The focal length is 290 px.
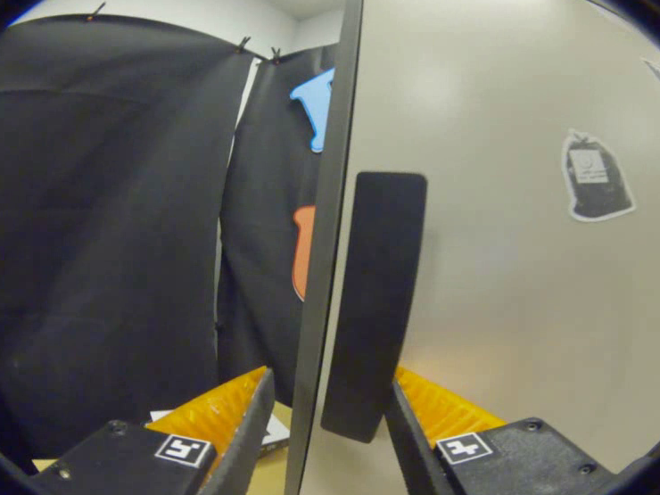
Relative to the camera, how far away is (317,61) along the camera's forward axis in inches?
30.22

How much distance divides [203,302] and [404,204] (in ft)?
2.873

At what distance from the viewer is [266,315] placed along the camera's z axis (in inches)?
30.99

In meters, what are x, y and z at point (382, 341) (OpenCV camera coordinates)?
(0.023, 0.045, 0.116)

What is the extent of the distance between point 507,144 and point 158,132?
0.875 meters

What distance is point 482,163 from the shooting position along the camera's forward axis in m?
0.128

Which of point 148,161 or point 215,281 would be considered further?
point 215,281

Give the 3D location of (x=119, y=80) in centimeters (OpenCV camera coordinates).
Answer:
(-77.0, -72.5, 65.5)

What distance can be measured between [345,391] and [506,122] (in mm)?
179

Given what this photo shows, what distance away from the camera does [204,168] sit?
0.775 metres

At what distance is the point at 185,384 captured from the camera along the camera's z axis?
2.520 ft

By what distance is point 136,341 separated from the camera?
624mm

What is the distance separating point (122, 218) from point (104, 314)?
1.042 feet

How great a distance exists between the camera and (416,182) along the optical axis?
112 mm

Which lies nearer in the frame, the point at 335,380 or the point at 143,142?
the point at 335,380

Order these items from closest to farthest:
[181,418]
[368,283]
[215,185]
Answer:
1. [181,418]
2. [368,283]
3. [215,185]

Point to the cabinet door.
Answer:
(532, 307)

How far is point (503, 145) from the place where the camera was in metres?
0.121
